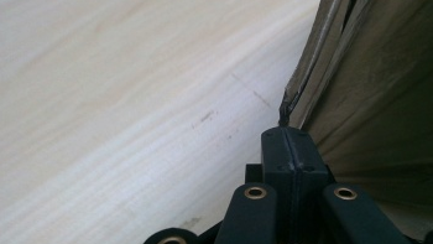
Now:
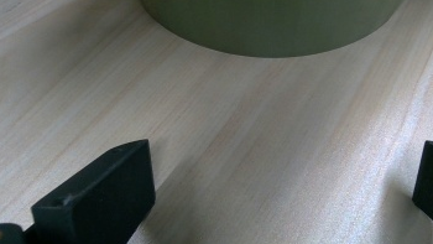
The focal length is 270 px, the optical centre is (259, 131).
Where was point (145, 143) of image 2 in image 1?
on the gripper
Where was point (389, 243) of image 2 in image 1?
out of view
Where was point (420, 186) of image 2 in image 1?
on the gripper
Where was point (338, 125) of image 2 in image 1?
out of view
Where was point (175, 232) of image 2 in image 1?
out of view
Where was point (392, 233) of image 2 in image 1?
out of view
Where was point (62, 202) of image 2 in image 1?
on the gripper
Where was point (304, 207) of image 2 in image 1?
out of view
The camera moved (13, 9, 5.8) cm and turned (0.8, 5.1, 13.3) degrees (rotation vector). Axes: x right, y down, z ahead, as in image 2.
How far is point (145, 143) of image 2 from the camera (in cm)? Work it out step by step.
Same point in image 1: it moves with the camera, so can't triangulate
Depth ≈ 7.9 cm
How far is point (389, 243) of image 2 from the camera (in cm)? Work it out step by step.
Same point in image 1: out of view, so can't triangulate
Depth ≈ 9.1 cm
